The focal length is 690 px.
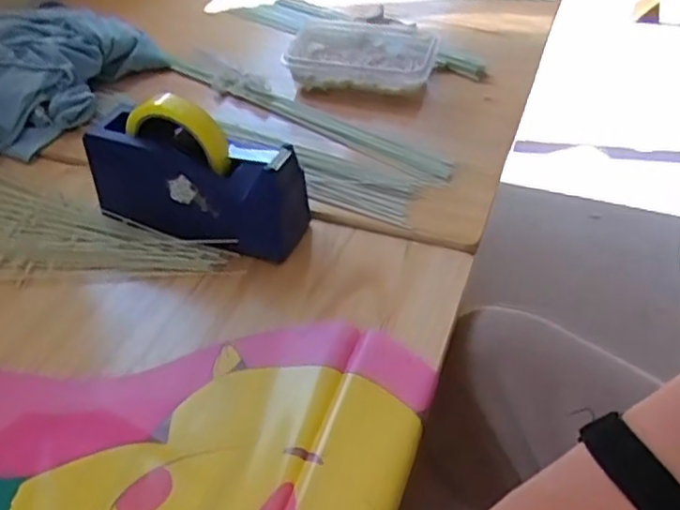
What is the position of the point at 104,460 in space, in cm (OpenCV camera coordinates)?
(-16.7, 14.6, 48.9)

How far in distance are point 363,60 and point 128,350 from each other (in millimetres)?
463

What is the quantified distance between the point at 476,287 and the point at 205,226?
85.0 cm

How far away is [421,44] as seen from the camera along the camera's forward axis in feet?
2.900

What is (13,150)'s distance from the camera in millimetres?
774

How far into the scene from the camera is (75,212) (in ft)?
2.247

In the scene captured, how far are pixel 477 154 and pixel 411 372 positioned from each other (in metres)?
0.316

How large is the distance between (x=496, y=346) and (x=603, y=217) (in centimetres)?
98.5

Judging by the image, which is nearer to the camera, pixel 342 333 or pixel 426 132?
pixel 342 333

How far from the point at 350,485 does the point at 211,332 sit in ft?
0.696

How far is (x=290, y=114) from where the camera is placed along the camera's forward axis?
821mm

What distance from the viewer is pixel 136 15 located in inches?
42.46

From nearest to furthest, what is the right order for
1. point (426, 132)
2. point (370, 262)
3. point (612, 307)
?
point (370, 262) → point (426, 132) → point (612, 307)

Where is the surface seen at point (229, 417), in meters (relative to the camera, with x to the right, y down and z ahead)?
(-0.082, 0.121, 0.513)

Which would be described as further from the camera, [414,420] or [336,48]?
[336,48]

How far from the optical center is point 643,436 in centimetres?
29.6

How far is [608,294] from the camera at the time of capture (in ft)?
4.251

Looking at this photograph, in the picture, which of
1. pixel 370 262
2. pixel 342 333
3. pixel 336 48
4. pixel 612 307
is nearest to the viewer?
pixel 342 333

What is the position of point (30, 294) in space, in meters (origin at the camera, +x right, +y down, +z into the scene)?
(-0.278, 0.036, 0.619)

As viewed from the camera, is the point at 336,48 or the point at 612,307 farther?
the point at 612,307

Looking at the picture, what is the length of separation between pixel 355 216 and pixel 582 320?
2.592 ft

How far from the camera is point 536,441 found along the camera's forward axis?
1.773ft

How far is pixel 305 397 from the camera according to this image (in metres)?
0.522
